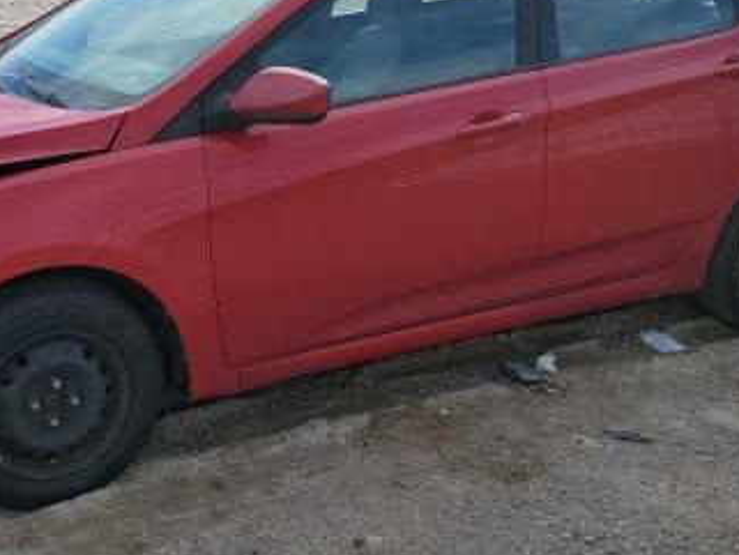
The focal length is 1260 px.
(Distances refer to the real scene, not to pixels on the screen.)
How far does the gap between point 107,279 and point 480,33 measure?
1.57 metres

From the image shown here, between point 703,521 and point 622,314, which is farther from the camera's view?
point 622,314

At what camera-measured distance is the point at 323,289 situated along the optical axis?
399 centimetres

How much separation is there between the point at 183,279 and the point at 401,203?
2.54 ft

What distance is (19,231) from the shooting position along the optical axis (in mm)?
3436

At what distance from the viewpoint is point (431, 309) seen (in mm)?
4257

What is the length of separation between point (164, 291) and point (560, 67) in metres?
1.65

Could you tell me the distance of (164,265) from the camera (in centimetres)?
367

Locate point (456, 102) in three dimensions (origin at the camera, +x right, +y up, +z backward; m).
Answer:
(0.29, 0.58, -4.16)

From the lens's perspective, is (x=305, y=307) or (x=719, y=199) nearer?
(x=305, y=307)

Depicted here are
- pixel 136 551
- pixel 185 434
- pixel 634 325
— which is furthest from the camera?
pixel 634 325

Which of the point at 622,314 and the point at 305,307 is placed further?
the point at 622,314

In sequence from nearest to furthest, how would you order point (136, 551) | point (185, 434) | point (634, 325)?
1. point (136, 551)
2. point (185, 434)
3. point (634, 325)

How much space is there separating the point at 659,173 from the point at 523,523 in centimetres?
153

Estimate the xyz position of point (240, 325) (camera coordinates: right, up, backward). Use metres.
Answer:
(-0.40, -0.15, -3.88)

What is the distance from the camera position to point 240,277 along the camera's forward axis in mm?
3827

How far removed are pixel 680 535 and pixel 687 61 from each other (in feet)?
6.01

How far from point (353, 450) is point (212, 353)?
619 millimetres

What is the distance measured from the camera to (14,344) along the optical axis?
351cm

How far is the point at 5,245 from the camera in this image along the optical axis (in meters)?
3.42

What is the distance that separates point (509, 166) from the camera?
4.27m

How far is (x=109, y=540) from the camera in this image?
3609 mm

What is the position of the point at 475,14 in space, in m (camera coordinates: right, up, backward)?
(0.37, 0.91, -4.36)
